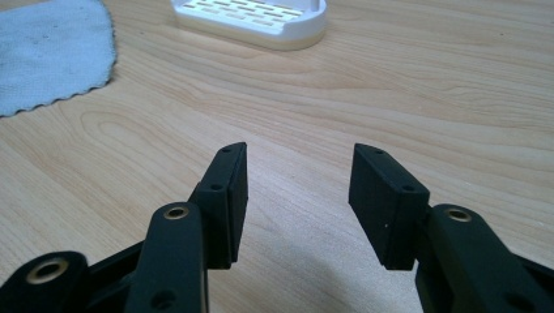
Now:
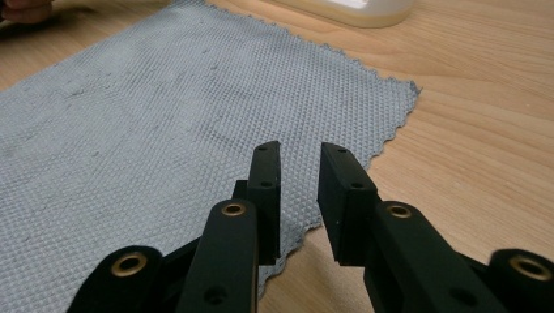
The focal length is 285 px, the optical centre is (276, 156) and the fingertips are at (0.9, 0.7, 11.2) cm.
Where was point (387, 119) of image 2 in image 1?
[302, 130]
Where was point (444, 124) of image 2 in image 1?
[352, 130]
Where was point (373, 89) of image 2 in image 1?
[290, 104]
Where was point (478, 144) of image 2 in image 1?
[380, 144]
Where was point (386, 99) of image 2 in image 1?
[301, 113]
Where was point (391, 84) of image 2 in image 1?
[306, 99]
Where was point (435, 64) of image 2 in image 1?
[345, 78]
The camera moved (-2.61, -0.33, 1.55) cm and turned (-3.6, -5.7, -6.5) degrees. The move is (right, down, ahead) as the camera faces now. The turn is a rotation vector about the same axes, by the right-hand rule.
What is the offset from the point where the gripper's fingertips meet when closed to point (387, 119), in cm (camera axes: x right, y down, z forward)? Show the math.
Match in image 1: (302, 130)
Lens distortion: small
Corrected for the turn = (302, 130) rotated by (3.6, 5.7, 6.5) degrees = (335, 116)
Shift in x = 335 - 387 = -52 px
Pixels from centre = 335 - 276 = 59 px
Depth = (focal length × move right - pixels from centre × move ahead) / shift = (285 × (-2.61) - 59 × 1.55) / (-52) = (-743.85 - 91.45) / (-52) = -835.3 / (-52) = 16.1 cm
Right of the camera = (x - centre x) × depth / focal length = (387 - 276) × 16.1 / 285 = 6.3 cm
Down from the camera = (y - centre y) × depth / focal length = (119 - 156) × 16.1 / 285 = -2.1 cm
From the fingertips = (right, down, depth) - fingertips = (6.3, -2.1, 16.1) - (0.9, 0.7, 11.2) = (5.4, -2.8, 4.9) cm
Between the fingers? no
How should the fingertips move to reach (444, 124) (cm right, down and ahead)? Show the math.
Match in image 1: (352, 130)
Lens distortion: small
Corrected for the turn = (352, 130) rotated by (3.6, 5.7, 6.5) degrees = (388, 121)
Shift in x = 388 - 444 = -56 px
Pixels from centre = 388 - 276 = 112 px
Depth = (focal length × move right - pixels from centre × move ahead) / shift = (285 × (-2.61) - 112 × 1.55) / (-56) = (-743.85 - 173.6) / (-56) = -917.45 / (-56) = 16.4 cm
Right of the camera = (x - centre x) × depth / focal length = (444 - 276) × 16.4 / 285 = 9.7 cm
Down from the camera = (y - centre y) × depth / focal length = (124 - 156) × 16.4 / 285 = -1.8 cm
From the fingertips = (right, down, depth) - fingertips = (9.7, -1.8, 16.4) - (0.9, 0.7, 11.2) = (8.8, -2.5, 5.2) cm
Between the fingers? no
